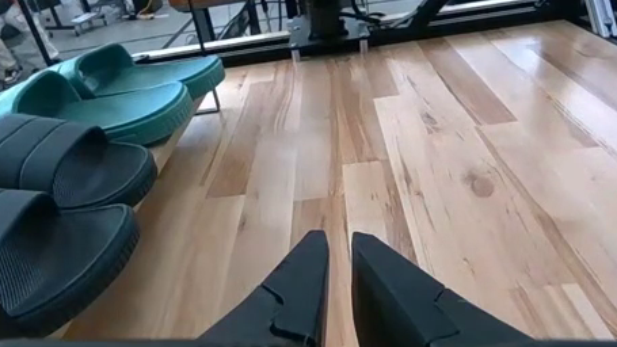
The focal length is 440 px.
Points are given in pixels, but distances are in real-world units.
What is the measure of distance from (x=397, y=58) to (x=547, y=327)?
0.492 m

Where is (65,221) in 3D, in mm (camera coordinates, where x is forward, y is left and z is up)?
(284, 159, -31)

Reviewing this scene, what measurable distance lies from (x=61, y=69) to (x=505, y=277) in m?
0.478

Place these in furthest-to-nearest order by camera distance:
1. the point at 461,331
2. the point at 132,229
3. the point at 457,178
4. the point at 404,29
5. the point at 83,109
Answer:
the point at 404,29 > the point at 83,109 > the point at 457,178 > the point at 132,229 > the point at 461,331

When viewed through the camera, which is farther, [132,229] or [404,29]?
[404,29]

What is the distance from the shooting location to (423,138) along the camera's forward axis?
0.448 meters

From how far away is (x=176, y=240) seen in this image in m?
0.366

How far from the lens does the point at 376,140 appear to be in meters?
0.461

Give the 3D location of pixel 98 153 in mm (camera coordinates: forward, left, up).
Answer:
(356, 172, 16)

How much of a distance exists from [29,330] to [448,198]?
29.9 centimetres

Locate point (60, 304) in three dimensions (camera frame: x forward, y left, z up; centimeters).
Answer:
(22.5, 12.9, -6.8)

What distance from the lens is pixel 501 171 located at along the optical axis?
380 millimetres

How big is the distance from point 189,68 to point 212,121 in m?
0.086

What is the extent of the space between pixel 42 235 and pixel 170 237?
116mm

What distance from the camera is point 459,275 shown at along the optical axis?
29.3cm

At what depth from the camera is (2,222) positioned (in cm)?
24.1

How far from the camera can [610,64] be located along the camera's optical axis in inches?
21.10

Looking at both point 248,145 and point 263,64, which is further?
point 263,64

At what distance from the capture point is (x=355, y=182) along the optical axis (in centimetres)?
40.0

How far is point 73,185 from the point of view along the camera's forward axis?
12.39 inches

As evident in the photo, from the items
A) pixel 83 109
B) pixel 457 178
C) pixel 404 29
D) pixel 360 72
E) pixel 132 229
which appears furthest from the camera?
pixel 404 29

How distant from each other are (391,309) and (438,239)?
26.7 centimetres

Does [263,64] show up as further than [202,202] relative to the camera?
Yes
